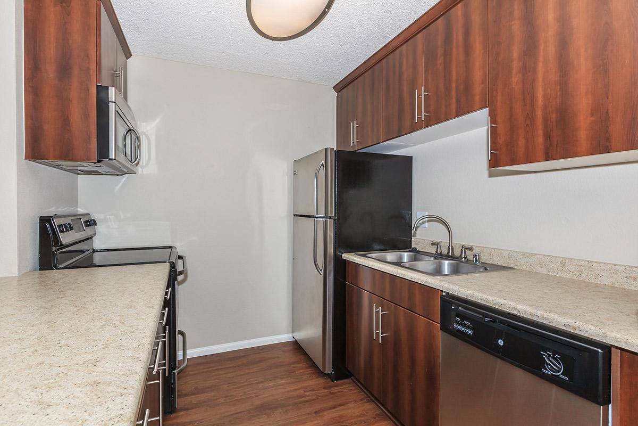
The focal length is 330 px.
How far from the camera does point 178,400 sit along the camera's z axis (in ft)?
7.22

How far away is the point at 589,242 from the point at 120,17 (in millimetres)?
2963

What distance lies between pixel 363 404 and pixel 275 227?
1.62 meters

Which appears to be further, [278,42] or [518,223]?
[278,42]

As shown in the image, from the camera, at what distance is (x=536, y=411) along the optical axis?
115cm

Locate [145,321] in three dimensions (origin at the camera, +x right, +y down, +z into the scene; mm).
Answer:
(-558, 349, 1073)

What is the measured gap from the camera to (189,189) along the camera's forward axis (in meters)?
2.80

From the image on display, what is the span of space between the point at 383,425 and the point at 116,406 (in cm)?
178

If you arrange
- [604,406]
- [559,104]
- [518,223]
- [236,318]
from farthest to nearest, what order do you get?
[236,318], [518,223], [559,104], [604,406]

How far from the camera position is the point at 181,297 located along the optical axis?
9.23 ft

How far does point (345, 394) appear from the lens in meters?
2.28

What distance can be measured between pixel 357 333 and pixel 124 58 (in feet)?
8.60

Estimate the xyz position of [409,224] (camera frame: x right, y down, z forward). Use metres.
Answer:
(0.75, 0.09, 2.75)

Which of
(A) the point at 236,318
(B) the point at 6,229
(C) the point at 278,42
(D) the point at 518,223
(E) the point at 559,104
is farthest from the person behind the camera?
(A) the point at 236,318

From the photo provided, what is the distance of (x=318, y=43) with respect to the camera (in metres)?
2.41

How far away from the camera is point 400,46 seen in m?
2.24

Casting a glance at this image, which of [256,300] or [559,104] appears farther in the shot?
[256,300]

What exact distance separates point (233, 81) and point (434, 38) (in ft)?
5.73

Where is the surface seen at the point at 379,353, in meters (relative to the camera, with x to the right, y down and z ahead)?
(0.37, 0.87, 2.05)

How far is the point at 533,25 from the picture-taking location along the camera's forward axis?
1.41m

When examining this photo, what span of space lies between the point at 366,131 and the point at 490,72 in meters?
1.16

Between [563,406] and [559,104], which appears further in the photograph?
[559,104]

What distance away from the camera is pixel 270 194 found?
3080mm
